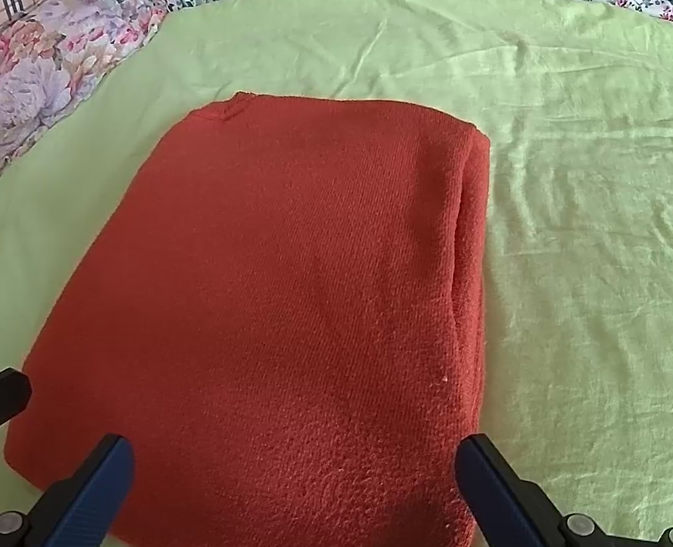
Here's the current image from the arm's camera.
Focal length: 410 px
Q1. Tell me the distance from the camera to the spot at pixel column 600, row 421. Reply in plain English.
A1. Around 14.2 cm.

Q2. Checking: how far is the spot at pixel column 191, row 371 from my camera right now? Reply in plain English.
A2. Around 16.3 cm.

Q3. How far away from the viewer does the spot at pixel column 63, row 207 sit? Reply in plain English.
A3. Depth: 32.6 cm.

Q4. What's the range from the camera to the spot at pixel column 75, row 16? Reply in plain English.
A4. I'd estimate 48.6 cm.

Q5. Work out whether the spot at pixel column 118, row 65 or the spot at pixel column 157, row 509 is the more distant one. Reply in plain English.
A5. Looks like the spot at pixel column 118, row 65.

